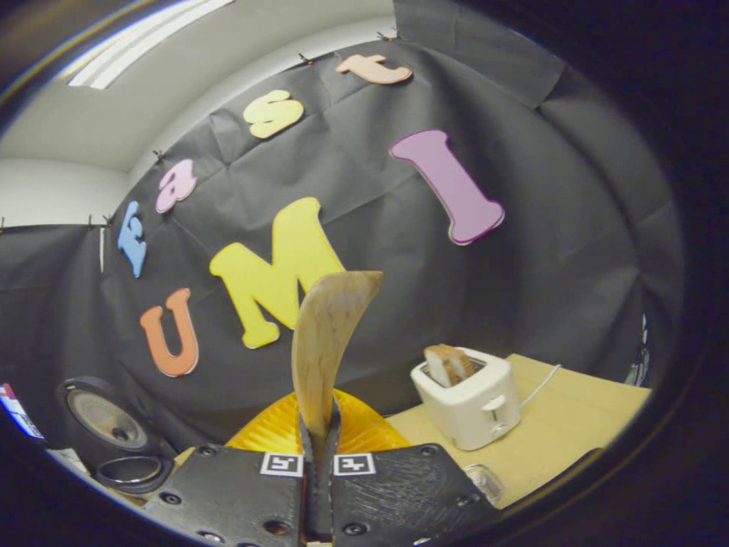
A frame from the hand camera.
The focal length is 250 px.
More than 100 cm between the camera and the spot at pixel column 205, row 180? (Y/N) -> N
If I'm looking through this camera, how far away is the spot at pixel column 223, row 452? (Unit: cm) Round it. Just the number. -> 5
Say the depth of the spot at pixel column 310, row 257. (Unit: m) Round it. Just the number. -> 0.56
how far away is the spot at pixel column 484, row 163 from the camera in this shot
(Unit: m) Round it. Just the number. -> 0.50
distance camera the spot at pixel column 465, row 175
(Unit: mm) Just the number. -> 503
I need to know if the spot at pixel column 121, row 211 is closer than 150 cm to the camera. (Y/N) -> Y
